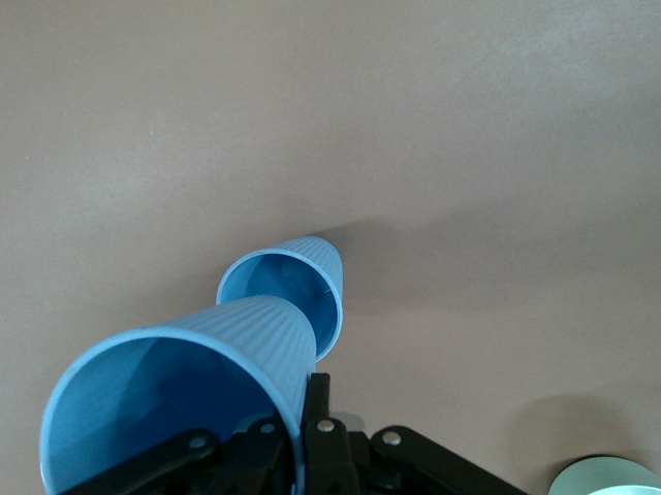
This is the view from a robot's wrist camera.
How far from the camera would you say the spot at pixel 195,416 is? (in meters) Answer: 0.185
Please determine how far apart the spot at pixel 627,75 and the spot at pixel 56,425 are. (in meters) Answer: 0.385
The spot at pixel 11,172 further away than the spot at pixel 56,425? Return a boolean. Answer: true
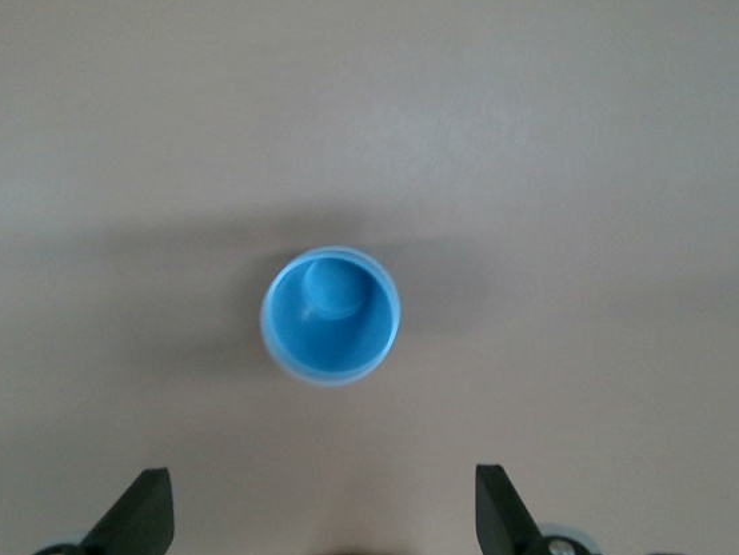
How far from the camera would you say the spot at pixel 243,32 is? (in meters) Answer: 0.375
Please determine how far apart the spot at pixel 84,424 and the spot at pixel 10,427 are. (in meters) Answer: 0.064
